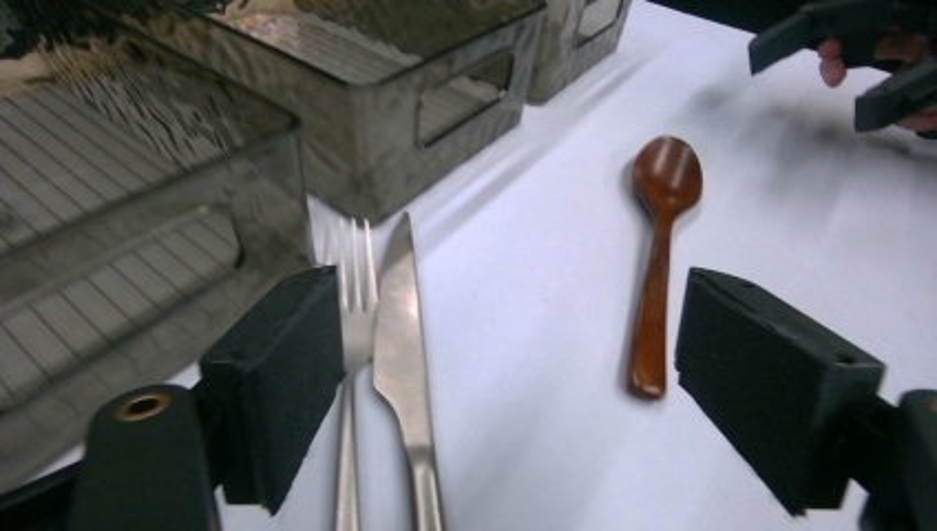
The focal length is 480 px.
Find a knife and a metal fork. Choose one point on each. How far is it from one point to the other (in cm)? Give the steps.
Knife: at (401, 381), depth ≈ 18.5 cm
Metal fork: at (352, 259), depth ≈ 23.0 cm
Gap in the image plane ≈ 5.6 cm
Depth gap = 23.0 - 18.5 = 4.5 cm
Straight-line distance = √(gap in the image plane² + depth gap²) = √(5.6² + 4.5²) = 7.2 cm
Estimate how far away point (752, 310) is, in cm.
7.9
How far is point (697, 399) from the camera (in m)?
0.09
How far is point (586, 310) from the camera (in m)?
0.22
